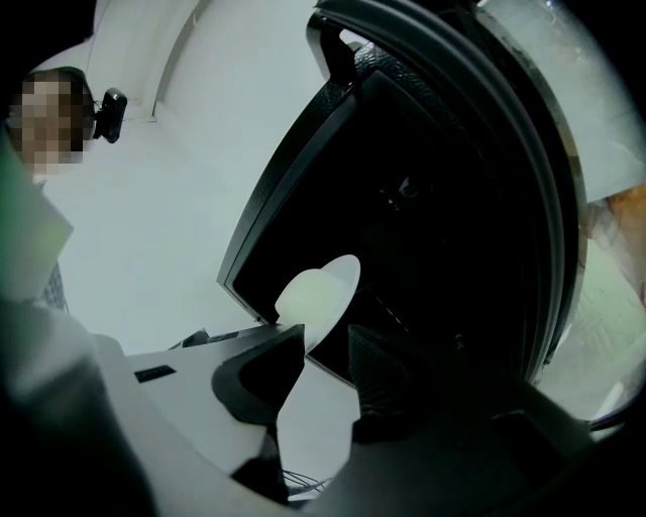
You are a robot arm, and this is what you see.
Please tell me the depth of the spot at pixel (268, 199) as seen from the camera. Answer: 12.3cm
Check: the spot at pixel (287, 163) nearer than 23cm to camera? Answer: yep
